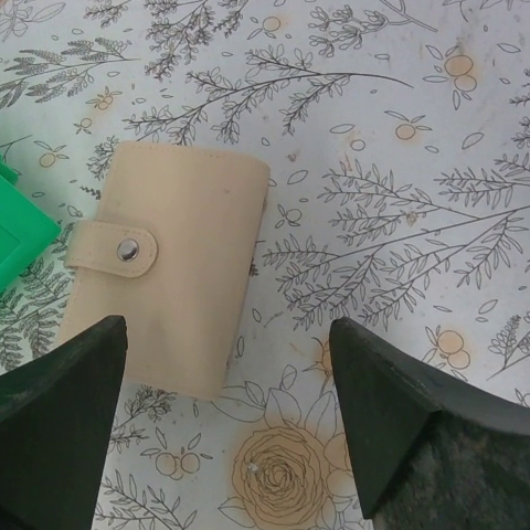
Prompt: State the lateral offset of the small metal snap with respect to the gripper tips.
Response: 42 millimeters left

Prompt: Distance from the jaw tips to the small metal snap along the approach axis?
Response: ~54 millimeters

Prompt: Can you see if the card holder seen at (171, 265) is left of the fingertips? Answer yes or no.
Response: yes

